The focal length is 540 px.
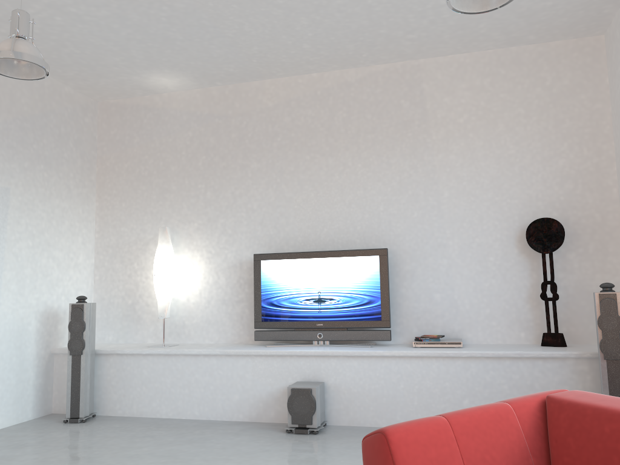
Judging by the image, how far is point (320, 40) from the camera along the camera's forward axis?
16.5ft

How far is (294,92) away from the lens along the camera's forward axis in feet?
19.0

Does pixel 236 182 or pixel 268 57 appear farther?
pixel 236 182

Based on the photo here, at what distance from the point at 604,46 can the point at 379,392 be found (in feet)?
12.5

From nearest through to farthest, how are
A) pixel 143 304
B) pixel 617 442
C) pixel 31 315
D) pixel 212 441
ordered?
pixel 617 442, pixel 212 441, pixel 31 315, pixel 143 304

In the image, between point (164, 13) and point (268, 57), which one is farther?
point (268, 57)

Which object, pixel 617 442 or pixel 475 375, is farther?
pixel 475 375

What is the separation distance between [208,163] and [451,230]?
2.73m

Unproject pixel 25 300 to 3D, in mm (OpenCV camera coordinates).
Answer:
(-2761, 656, 5216)

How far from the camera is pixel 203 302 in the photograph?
5.82 m

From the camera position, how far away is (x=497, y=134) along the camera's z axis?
5190 millimetres

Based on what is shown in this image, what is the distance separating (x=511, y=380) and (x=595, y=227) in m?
1.65

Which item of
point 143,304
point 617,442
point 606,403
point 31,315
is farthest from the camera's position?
point 143,304

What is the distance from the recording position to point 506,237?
5069 mm

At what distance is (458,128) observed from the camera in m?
5.30

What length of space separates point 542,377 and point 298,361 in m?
2.04

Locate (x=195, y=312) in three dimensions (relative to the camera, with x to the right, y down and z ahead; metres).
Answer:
(-1.24, 0.87, 5.83)

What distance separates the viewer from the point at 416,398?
14.9 ft

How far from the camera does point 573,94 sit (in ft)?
16.6

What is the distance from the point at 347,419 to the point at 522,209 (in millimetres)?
2522

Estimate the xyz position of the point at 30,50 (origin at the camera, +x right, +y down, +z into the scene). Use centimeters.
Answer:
(-186, -121, 358)

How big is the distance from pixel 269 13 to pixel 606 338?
3.67 meters

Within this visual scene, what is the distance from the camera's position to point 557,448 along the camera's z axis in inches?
76.0
